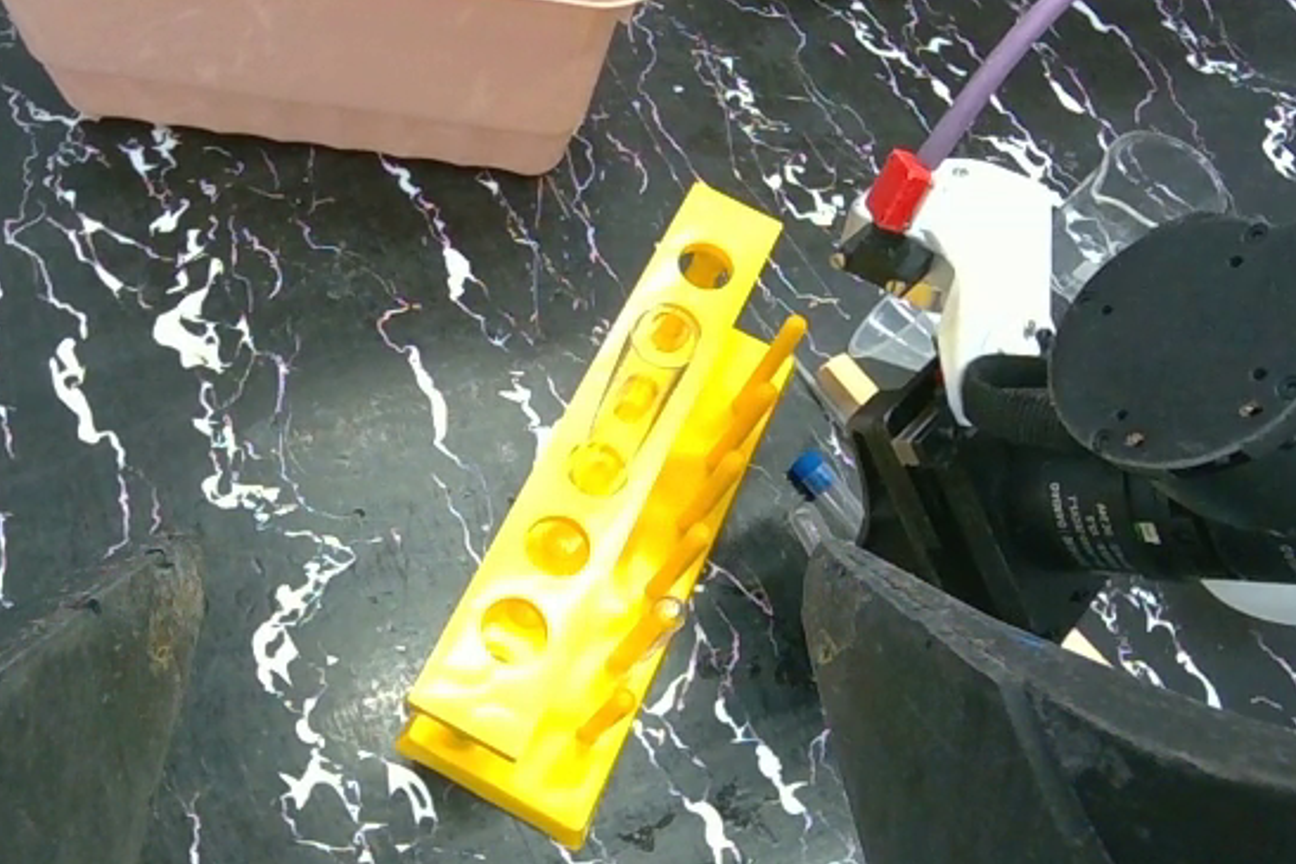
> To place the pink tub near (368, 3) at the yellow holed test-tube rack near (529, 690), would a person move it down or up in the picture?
down
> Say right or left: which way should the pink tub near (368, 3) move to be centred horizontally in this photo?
right
